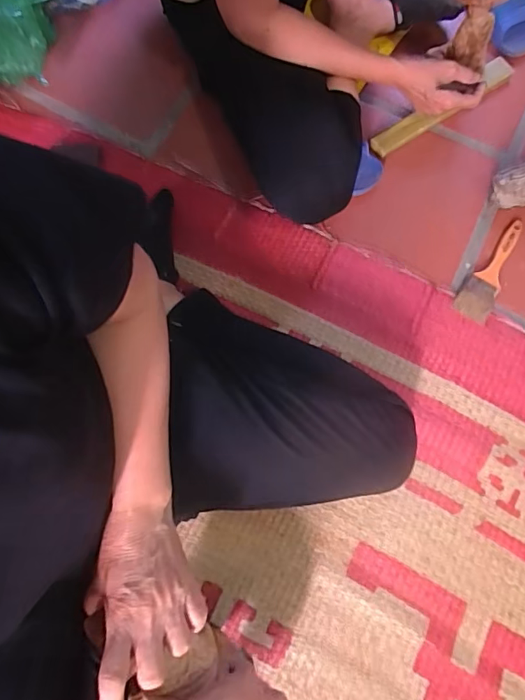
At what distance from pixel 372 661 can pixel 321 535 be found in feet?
0.46

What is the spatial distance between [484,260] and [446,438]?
261 millimetres

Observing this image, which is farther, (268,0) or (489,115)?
(489,115)

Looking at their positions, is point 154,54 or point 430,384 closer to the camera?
point 430,384

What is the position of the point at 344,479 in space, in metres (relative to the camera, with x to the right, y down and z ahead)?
(0.087, 0.131, 0.543)

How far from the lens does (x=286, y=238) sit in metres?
0.68

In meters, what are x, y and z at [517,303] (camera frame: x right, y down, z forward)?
(0.366, -0.073, 0.686)

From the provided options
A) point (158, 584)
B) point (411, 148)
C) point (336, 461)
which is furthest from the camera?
point (411, 148)

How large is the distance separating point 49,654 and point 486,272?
26.87 inches

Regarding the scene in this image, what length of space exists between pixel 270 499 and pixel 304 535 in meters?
0.11

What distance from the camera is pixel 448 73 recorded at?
2.031 feet

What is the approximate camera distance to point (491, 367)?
673mm

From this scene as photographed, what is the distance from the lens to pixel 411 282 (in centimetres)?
69.2

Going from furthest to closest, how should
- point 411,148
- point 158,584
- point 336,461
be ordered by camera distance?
point 411,148
point 336,461
point 158,584

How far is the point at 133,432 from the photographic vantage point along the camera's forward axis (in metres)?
0.44

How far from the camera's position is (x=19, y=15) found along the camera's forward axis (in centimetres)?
59.0

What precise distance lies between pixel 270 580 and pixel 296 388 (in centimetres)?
25.0

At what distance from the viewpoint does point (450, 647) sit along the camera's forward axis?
620 mm

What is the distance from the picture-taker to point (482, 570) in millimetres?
637

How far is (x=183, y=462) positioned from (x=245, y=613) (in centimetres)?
22.6

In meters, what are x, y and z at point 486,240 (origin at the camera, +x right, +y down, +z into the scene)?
(0.333, -0.168, 0.695)

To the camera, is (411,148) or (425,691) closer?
(425,691)

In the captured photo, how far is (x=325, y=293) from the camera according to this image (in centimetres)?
68.4
